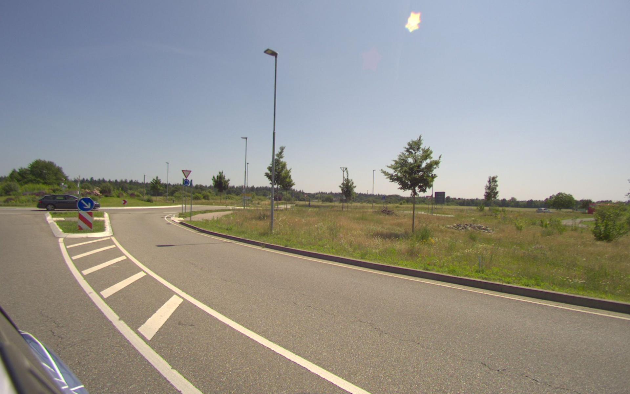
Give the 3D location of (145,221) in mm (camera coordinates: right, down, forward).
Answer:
(-11793, 1753, 23419)

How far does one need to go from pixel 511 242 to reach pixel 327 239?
9107mm

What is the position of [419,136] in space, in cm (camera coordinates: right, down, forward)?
(501, -264, 1498)

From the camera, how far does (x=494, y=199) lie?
5031cm

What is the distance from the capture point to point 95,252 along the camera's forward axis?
378 inches

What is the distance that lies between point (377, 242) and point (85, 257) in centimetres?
892

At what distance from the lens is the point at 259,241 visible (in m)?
13.3

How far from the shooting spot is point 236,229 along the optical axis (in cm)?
1708

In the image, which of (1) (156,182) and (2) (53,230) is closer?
(2) (53,230)

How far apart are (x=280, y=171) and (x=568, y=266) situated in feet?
60.2

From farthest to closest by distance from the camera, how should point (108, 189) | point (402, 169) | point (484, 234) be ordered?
point (108, 189) → point (484, 234) → point (402, 169)

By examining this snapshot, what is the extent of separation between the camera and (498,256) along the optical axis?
9511mm

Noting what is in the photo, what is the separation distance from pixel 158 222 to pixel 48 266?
1668 cm

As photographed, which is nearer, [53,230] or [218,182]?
[53,230]

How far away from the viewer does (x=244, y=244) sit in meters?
13.3

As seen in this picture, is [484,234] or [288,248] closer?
[288,248]

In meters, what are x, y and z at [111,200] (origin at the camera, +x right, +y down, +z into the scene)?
(-24.31, 0.49, 39.98)

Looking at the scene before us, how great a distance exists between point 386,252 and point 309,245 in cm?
295

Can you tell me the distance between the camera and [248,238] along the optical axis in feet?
45.9

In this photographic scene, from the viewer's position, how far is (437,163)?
14567 millimetres

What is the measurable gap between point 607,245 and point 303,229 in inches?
490

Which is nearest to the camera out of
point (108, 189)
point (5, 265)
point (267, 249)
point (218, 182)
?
point (5, 265)

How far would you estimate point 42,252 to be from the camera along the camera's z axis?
9508 millimetres
